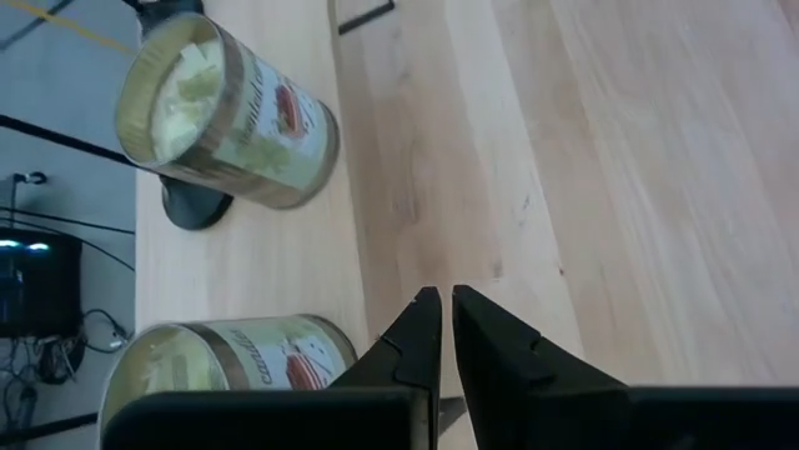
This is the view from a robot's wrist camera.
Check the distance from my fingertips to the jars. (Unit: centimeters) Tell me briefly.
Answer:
The fingertips are 12.5 centimetres from the jars.
